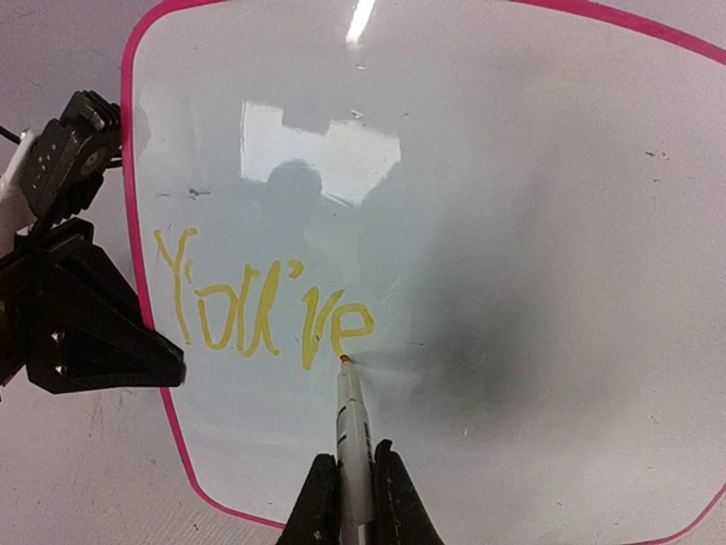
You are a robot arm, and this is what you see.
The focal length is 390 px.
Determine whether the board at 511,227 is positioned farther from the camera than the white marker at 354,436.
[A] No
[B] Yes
[B] Yes
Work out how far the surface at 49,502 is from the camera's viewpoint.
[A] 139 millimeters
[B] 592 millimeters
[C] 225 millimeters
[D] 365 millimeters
[C] 225 millimeters
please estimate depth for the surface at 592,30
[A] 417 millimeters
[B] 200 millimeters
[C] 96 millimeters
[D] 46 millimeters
[C] 96 millimeters
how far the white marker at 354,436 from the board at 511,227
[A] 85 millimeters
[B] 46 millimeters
[A] 85 millimeters
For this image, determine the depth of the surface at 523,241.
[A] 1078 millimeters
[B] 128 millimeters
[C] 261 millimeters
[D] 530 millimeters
[B] 128 millimeters
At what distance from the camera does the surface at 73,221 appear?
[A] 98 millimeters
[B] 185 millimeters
[B] 185 millimeters
